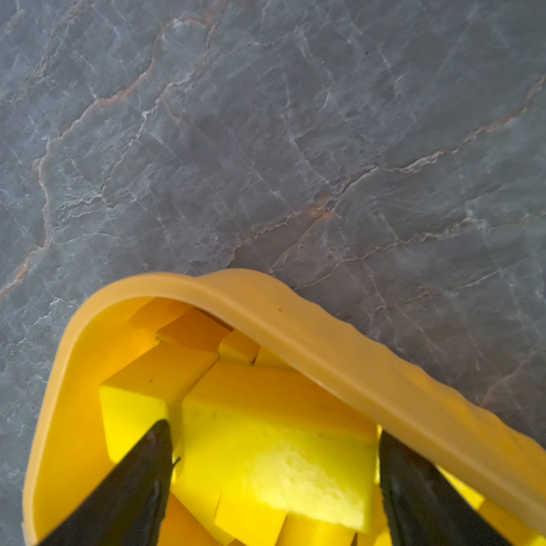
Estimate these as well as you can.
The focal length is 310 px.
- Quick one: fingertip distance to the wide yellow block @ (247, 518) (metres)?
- I'd put it at 0.069 m.
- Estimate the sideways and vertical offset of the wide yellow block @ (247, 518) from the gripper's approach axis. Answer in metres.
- It's 0.011 m left and 0.066 m down.
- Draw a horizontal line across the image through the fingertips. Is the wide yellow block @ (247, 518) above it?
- No.
